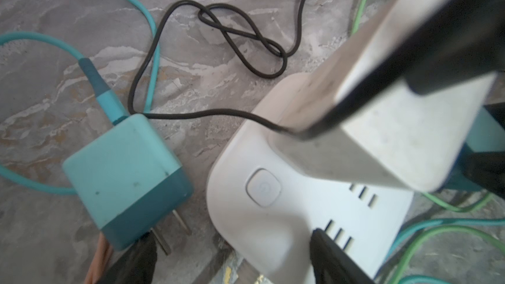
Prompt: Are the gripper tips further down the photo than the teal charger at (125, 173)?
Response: yes

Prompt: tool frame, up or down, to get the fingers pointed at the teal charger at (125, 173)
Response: up

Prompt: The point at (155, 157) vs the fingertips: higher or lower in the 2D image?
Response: higher

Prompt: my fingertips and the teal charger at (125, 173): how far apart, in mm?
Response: approximately 57 millimetres

